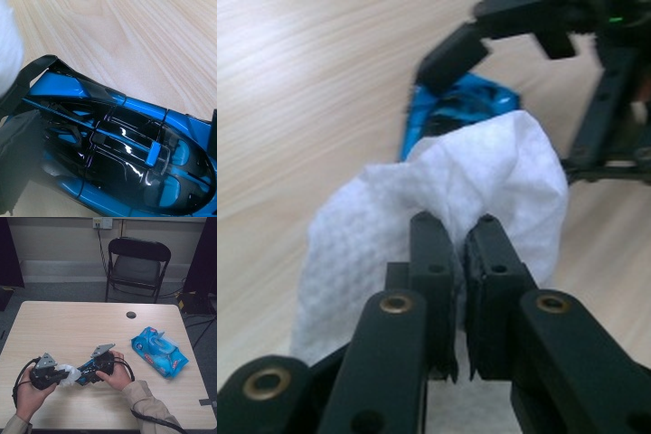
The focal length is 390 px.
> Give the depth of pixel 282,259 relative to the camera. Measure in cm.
19.0 cm
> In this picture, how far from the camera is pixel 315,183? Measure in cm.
21.4 cm
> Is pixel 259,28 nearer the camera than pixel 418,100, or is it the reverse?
pixel 418,100
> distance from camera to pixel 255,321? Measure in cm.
17.3 cm
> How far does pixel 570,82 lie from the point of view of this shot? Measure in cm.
28.6 cm
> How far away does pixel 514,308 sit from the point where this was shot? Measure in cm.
6.6 cm
